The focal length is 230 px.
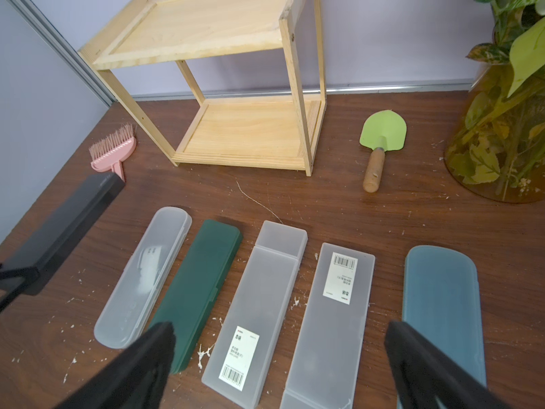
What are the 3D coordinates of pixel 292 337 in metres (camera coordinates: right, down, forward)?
(0.027, 0.163, 0.300)

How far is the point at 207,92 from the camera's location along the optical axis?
2.028 feet

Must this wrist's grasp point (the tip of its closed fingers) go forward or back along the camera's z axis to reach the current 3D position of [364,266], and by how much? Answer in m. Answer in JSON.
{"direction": "forward", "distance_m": 0.202}

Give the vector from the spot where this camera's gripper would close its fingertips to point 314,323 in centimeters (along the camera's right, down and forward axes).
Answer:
(5.3, 8.8, 19.1)

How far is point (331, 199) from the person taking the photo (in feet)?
1.27

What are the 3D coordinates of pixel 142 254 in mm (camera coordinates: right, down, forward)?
(-235, 84, 411)

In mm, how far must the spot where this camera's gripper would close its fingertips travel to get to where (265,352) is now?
224

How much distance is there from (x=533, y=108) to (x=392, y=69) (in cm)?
26.9

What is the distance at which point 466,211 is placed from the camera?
32.5 cm

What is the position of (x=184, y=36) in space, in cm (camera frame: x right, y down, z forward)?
(-11.1, -19.9, 29.0)

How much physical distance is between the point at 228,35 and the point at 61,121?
2.284 feet

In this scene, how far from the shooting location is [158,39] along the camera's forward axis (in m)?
0.30

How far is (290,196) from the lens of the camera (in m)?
0.41

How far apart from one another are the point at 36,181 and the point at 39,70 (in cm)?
27.7

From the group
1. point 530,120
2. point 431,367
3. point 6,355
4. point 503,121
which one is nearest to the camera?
point 431,367

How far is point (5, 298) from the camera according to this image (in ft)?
0.89

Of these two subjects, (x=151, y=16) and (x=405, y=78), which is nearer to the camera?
(x=151, y=16)

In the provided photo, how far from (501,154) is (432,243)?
0.13m

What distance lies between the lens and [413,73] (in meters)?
0.46

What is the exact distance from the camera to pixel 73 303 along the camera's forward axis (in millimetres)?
412

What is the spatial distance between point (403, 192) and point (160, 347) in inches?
14.89

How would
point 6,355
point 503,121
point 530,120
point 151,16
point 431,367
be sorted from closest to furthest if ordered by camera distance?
1. point 431,367
2. point 530,120
3. point 503,121
4. point 151,16
5. point 6,355

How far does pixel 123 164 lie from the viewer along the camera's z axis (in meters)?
0.59

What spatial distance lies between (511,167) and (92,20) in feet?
2.82

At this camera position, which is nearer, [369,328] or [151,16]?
[369,328]

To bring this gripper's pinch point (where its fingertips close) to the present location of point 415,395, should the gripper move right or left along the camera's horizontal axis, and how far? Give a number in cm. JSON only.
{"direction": "right", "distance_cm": 4.9}

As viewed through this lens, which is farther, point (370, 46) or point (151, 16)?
point (370, 46)
